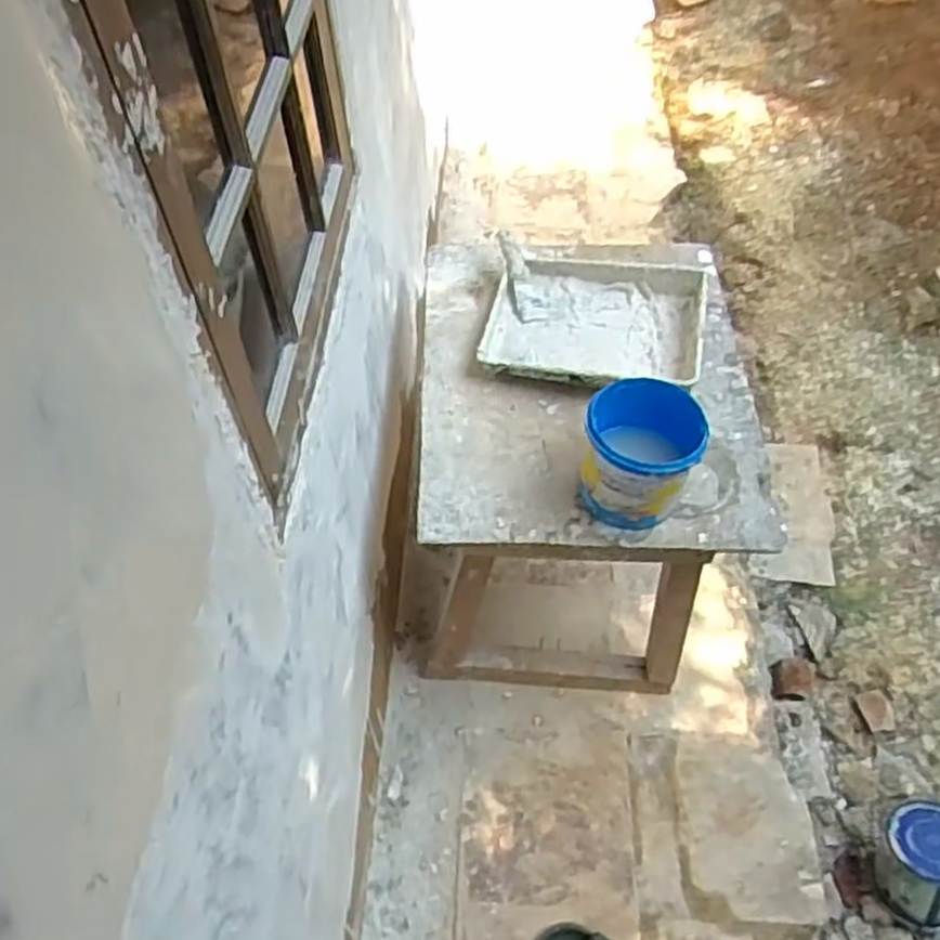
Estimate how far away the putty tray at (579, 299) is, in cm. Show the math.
Endpoints: (490, 306), (705, 327)
Actual size ≈ 37.1 cm
Size in pixels = √((705 - 490)² + (327 - 306)²) = 216 px
Focal length ≈ 840 px
Distance from the camera = focal length · actual size / size in pixels = 840 · 37.1 / 216 = 144.3 cm
